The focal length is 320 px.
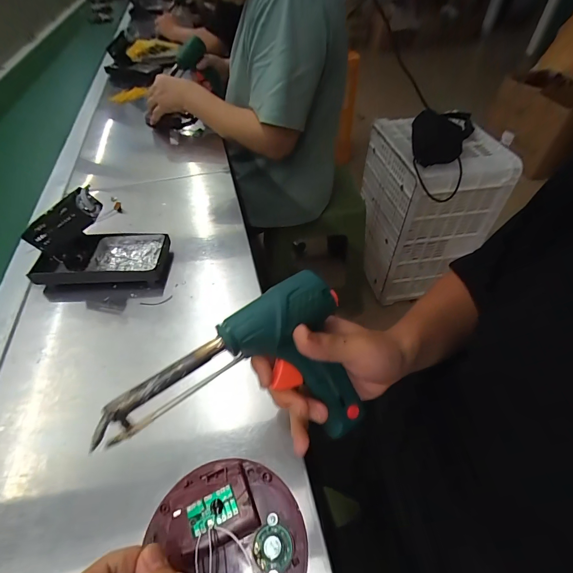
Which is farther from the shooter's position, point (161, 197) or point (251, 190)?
point (251, 190)

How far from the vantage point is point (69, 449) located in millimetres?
300

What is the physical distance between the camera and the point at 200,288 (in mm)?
423

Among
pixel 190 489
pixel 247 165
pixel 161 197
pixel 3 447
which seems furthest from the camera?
pixel 247 165

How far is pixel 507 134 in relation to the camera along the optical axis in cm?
192.9

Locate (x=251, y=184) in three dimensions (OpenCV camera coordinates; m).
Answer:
(-0.090, -0.264, 0.835)

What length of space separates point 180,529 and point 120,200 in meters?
0.504

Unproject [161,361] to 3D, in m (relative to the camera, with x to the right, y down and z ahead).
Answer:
(-0.139, 0.083, 0.358)

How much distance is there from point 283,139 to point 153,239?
0.346 m

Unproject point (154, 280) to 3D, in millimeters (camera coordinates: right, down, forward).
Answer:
(-174, -8, 426)

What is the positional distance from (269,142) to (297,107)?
8.2 cm

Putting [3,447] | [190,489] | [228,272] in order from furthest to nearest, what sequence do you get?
[228,272] > [3,447] > [190,489]

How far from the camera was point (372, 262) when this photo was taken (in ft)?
4.056

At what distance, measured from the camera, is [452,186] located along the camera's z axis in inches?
36.17

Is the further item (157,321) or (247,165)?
(247,165)

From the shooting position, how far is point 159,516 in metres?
0.259

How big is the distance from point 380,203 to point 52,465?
1.065m

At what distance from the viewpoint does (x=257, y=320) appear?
22.7 centimetres

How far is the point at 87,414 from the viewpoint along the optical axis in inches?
12.61

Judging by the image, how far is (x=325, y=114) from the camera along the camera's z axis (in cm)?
73.4

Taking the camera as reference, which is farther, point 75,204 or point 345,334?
point 75,204

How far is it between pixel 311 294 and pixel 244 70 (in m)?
0.591

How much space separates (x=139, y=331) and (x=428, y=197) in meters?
0.863
